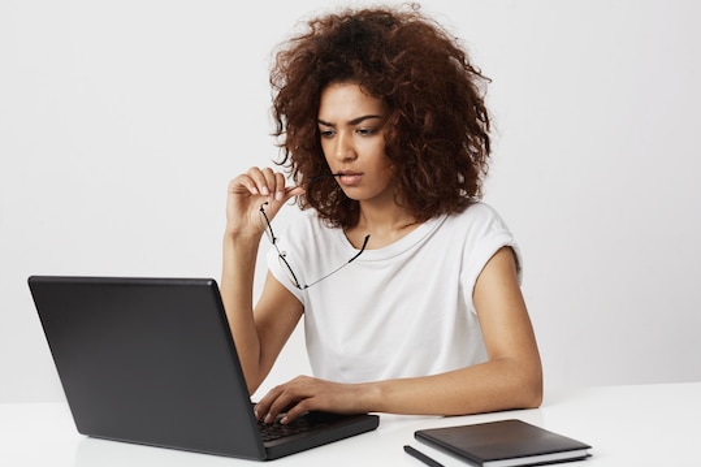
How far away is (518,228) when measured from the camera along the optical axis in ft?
10.6

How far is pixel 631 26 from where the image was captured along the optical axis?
10.7 ft

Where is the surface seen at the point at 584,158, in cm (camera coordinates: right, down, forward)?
(75, -24, 326)

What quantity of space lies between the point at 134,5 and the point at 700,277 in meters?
2.05

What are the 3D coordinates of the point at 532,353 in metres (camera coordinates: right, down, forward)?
(0.32, 0.21, 1.78)

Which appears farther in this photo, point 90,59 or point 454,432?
point 90,59

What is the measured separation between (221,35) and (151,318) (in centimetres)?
215

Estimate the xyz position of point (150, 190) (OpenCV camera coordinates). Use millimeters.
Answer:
(-654, -140, 3286)

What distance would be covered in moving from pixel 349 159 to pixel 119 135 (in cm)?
146

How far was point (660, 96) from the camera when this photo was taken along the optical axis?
10.7 feet

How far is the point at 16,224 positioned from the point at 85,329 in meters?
2.05

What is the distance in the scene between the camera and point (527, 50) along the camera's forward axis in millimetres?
3243

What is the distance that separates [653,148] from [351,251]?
1.46m

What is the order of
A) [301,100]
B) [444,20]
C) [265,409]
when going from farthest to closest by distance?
[444,20]
[301,100]
[265,409]

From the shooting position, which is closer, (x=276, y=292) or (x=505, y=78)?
(x=276, y=292)

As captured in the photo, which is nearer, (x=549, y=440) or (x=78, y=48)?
(x=549, y=440)

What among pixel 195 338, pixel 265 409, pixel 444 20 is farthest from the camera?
pixel 444 20

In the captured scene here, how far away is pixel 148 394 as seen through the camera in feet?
4.52

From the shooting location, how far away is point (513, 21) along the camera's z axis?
10.7ft

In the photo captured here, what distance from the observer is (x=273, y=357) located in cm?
220

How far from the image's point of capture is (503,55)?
323 cm

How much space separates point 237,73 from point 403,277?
1377mm

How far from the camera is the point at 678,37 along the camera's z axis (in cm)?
325
